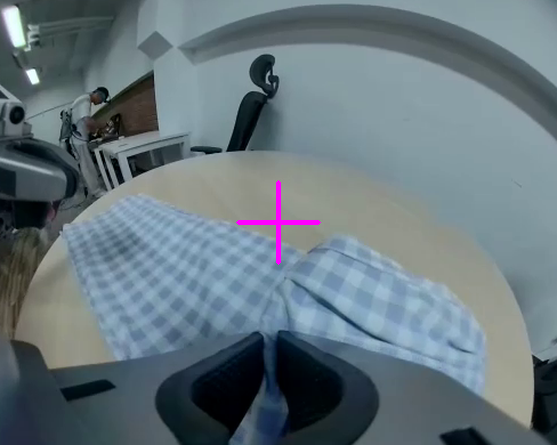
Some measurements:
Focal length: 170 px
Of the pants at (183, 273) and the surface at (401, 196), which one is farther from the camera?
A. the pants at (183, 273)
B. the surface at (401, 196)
B. the surface at (401, 196)

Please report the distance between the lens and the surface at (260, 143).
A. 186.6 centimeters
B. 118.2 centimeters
B. 118.2 centimeters

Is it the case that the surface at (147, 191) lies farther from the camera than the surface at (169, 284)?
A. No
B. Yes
B. Yes

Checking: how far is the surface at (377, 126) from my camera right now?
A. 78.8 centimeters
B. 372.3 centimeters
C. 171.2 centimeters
A. 78.8 centimeters

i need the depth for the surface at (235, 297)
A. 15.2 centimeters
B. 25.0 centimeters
A. 15.2 centimeters

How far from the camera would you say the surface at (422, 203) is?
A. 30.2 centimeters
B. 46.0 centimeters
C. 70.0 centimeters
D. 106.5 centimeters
B. 46.0 centimeters

